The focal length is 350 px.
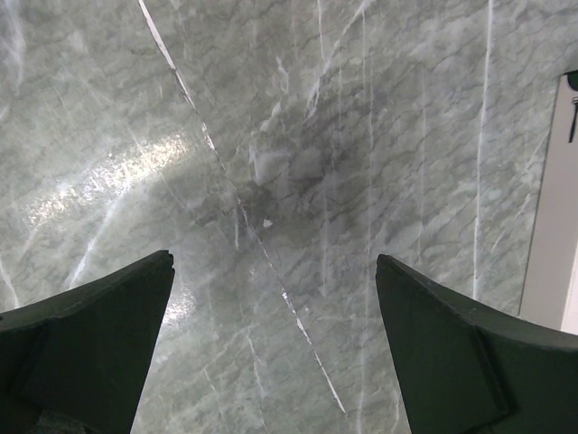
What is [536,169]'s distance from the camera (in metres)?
0.234

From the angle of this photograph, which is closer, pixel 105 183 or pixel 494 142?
pixel 105 183

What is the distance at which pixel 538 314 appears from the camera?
235 millimetres

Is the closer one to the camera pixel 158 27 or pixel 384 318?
pixel 384 318

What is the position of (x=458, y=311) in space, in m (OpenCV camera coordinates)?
(0.042, 0.022, 0.086)

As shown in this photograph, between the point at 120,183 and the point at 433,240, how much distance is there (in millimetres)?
194

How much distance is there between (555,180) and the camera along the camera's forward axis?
0.738 feet

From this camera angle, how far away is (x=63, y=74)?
179 mm

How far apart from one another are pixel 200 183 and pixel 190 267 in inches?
1.94

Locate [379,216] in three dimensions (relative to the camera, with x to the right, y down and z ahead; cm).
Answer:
(5.8, -0.2, 22.1)

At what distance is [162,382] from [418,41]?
0.257 m

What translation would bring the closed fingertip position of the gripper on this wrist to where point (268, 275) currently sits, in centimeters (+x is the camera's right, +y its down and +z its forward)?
(-0.6, 1.7, 6.7)

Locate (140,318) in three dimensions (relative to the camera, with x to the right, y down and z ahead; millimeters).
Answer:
(-49, 33, 117)

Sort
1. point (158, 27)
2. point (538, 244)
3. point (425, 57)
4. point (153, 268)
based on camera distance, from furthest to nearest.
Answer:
point (538, 244), point (425, 57), point (158, 27), point (153, 268)

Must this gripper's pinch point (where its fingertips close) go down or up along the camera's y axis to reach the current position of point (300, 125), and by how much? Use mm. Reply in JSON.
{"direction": "up", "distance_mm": 72}

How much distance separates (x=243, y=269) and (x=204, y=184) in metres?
0.055

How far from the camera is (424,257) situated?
0.232 m

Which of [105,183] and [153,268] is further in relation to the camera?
[105,183]

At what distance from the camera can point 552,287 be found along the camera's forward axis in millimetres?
226

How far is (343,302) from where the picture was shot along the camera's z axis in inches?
8.98

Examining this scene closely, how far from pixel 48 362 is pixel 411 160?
0.668 feet

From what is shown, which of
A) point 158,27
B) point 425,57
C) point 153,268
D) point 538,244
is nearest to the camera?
point 153,268

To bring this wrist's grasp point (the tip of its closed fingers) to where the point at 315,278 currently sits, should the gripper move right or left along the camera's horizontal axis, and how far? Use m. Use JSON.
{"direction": "right", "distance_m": 0.023}

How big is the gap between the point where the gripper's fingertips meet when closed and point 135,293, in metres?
0.056

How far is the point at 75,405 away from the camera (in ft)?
0.269

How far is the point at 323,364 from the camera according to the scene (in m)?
0.234
